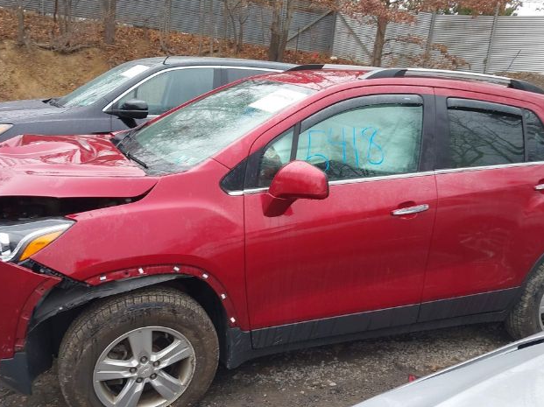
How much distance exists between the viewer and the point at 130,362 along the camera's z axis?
2739 millimetres

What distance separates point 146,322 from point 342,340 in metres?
1.22

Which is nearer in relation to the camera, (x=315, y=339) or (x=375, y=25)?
(x=315, y=339)

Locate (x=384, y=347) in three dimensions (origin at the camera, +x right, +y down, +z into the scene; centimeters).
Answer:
(79, 102, 385)

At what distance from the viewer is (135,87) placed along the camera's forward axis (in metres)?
6.17

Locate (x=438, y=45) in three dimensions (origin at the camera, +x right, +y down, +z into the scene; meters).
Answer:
(5.58, -5.27, 18.52)

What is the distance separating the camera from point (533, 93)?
12.6 ft

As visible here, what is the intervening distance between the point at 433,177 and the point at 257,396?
1.67 meters

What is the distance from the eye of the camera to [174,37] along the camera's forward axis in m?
20.3

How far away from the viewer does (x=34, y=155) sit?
313 centimetres

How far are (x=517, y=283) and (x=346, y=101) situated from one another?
1.71m

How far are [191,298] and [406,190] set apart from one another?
137cm

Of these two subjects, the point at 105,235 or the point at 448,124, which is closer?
the point at 105,235

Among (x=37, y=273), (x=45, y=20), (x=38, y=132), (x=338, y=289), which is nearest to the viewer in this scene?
(x=37, y=273)

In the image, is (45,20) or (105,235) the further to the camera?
(45,20)

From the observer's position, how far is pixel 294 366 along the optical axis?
354cm

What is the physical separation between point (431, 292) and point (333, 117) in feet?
4.09

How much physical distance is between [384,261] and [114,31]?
55.2 ft

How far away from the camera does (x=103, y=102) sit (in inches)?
238

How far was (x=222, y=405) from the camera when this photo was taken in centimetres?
308

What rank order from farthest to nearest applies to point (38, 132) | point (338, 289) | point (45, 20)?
point (45, 20) → point (38, 132) → point (338, 289)

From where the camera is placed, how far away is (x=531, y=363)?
68.8 inches

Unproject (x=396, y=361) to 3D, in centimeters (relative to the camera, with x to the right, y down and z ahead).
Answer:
(84, 107, 369)
